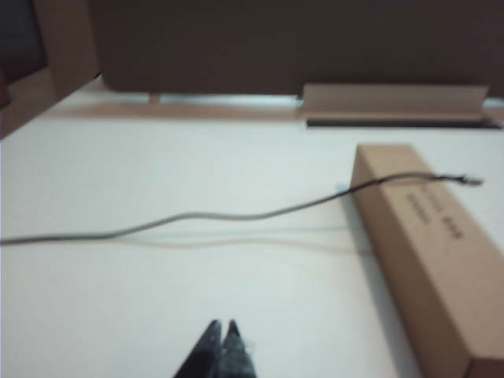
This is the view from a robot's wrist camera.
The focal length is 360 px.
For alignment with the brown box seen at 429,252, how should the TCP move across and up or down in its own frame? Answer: 0.135 m to the right, then 0.091 m down
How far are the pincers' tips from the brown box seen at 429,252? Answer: ~0.219 m
